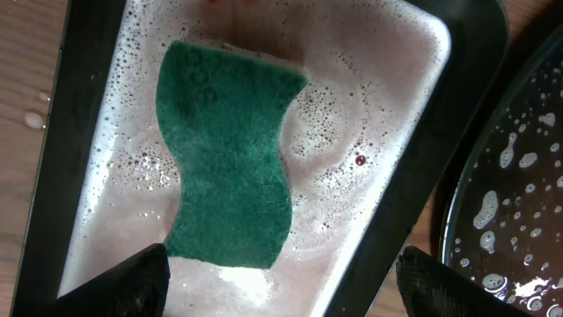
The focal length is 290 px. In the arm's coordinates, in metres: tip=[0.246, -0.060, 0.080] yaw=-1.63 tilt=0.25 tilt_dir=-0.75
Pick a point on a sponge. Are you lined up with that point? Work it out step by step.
Sponge: pixel (230, 151)
Where the gripper would land: (262, 190)
Gap right in the picture: about -0.016 m
Gap up in the picture: about 0.023 m
Picture right, in the arm's axes = (cos(yaw), sin(yaw)) = (cos(-1.63), sin(-1.63)) = (-0.059, -0.998)
Picture up, in the arm's axes = (-sin(yaw), cos(yaw)) = (0.998, -0.059)
Move = gap right * picture right + gap up * picture up = -0.016 * (-0.059, -0.998) + 0.023 * (0.998, -0.059) = (0.024, 0.015) m
New position = tip + move = (0.246, -0.060) + (0.024, 0.015) = (0.270, -0.045) m
Distance to move = sqrt(0.024^2 + 0.015^2) = 0.028 m
Lined up (within 0.02 m)? 0.028 >= 0.02, so no
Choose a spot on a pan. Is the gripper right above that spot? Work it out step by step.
Pan: pixel (79, 114)
Where the gripper would land: (262, 190)
Gap right in the picture: about -0.099 m
Gap up in the picture: about 0.039 m
Picture right, in the arm's axes = (cos(yaw), sin(yaw)) = (cos(-1.63), sin(-1.63)) = (-0.059, -0.998)
Picture up, in the arm's axes = (-sin(yaw), cos(yaw)) = (0.998, -0.059)
Move = gap right * picture right + gap up * picture up = -0.099 * (-0.059, -0.998) + 0.039 * (0.998, -0.059) = (0.045, 0.097) m
New position = tip + move = (0.246, -0.060) + (0.045, 0.097) = (0.291, 0.037) m
Distance to move = sqrt(0.045^2 + 0.097^2) = 0.107 m
Lined up (within 0.02 m)? 0.107 >= 0.02, so no
